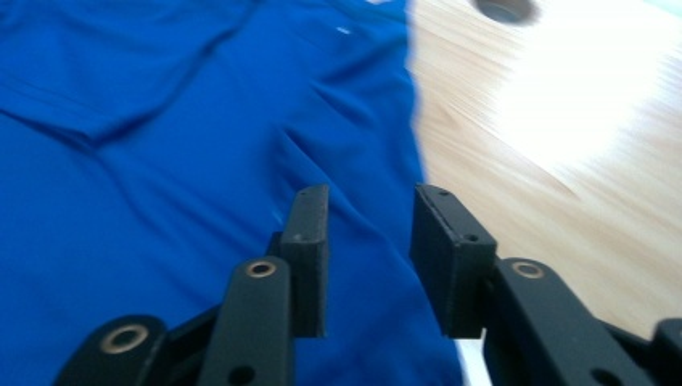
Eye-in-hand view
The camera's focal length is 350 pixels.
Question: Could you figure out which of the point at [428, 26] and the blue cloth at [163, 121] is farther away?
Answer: The point at [428, 26].

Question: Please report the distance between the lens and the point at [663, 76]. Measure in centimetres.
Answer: 23.4 centimetres.

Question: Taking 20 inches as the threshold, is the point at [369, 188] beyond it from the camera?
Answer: No.

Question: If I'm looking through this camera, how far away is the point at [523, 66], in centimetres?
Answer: 22.8 centimetres.

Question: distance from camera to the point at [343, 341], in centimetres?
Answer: 13.7 centimetres.

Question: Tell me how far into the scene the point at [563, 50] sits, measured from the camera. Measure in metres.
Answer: 0.239 metres.

